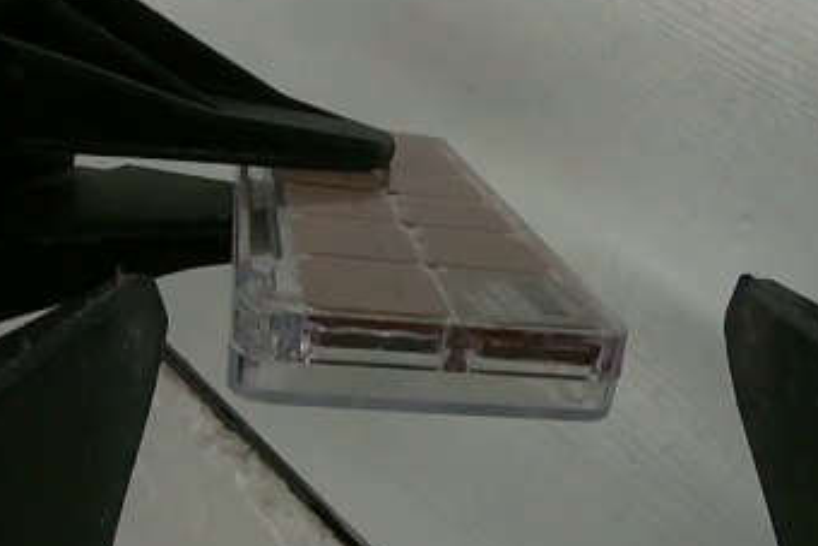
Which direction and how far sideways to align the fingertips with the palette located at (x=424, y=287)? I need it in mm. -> 2 left
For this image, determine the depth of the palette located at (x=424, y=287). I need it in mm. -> 125
